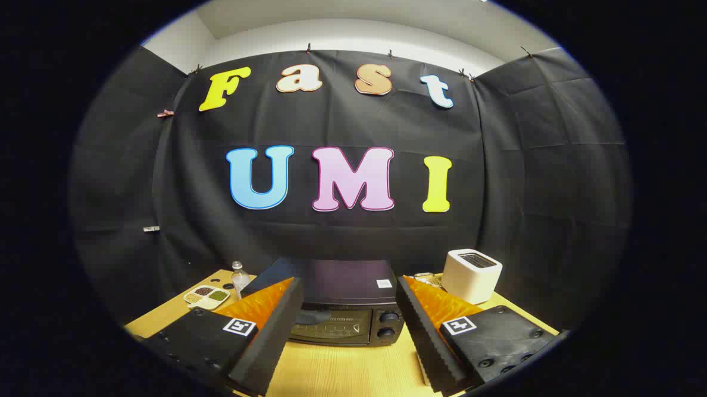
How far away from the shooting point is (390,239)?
852mm

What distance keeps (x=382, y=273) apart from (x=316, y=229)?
0.454 m

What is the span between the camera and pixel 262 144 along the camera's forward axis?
2.559ft

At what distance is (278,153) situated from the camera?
790mm

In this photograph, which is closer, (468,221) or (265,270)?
(265,270)

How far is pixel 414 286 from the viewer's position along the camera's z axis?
0.384 feet

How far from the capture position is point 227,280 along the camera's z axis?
596mm

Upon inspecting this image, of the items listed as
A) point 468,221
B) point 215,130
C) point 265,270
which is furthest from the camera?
point 468,221

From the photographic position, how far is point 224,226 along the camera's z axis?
0.734m

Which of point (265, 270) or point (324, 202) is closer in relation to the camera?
point (265, 270)

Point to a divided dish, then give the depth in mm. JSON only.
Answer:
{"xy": [207, 298], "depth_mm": 417}

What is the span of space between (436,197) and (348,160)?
0.467 meters

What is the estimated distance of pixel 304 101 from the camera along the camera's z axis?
807 mm

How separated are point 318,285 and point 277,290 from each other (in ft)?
0.926

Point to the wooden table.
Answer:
[343, 374]

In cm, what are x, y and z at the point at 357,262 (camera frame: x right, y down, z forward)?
(1.1, 19.6, 49.7)

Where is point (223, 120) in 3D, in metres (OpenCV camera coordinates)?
(-0.648, -0.450, 0.743)

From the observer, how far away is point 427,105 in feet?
2.945

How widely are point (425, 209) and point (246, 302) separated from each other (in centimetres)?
89.5
